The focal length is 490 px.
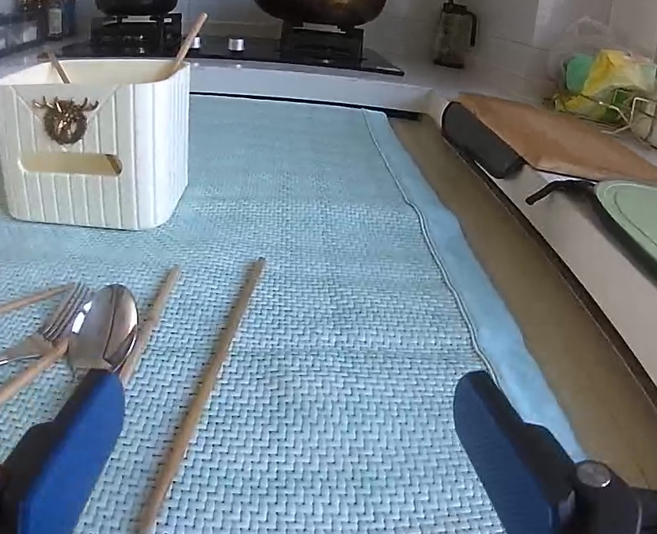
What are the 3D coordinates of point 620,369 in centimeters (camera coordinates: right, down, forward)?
(21.5, 7.7, 30.7)

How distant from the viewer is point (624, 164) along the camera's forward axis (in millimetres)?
489

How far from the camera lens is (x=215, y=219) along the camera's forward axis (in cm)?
42.0

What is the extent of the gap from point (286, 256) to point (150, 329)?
0.14 m

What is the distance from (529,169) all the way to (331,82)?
444mm

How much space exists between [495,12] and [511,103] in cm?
48.6

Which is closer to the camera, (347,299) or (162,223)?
(347,299)

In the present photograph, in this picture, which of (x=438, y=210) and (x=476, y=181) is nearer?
(x=438, y=210)

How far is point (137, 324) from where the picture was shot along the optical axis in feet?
0.87

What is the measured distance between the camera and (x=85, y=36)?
1164 millimetres

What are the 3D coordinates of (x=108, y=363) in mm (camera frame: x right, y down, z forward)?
(-118, 54, 242)

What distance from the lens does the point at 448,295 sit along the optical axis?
14.36 inches

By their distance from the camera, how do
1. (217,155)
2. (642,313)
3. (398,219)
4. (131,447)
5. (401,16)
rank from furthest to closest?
(401,16), (217,155), (398,219), (642,313), (131,447)

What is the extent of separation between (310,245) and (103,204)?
0.18 meters

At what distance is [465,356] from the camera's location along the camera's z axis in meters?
0.31

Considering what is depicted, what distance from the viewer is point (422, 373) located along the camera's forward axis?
0.934 feet

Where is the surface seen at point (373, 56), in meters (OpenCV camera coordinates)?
(0.111, -0.487, 1.063)

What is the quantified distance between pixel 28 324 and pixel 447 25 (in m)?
1.23

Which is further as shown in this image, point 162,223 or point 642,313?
point 162,223

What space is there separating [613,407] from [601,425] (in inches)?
0.94

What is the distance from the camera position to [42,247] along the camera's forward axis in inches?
13.44

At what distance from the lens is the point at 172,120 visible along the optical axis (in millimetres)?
375

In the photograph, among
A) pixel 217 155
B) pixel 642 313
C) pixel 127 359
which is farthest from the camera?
pixel 217 155
